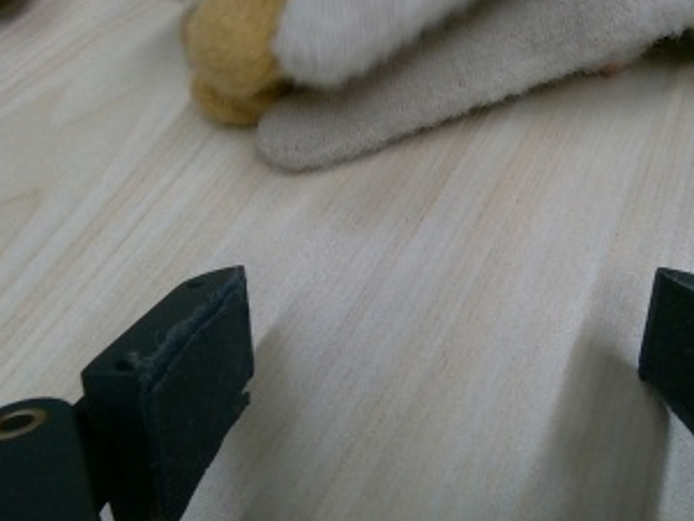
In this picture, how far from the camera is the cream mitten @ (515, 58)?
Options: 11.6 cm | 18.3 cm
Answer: 11.6 cm
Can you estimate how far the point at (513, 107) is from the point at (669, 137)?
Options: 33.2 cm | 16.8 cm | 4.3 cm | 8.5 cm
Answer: 4.3 cm
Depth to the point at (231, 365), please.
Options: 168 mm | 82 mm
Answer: 82 mm
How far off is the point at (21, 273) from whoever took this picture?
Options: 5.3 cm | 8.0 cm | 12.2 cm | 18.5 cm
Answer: 12.2 cm
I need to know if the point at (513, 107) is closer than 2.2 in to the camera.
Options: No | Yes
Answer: No
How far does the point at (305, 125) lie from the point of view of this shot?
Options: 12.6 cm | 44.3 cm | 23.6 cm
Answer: 12.6 cm
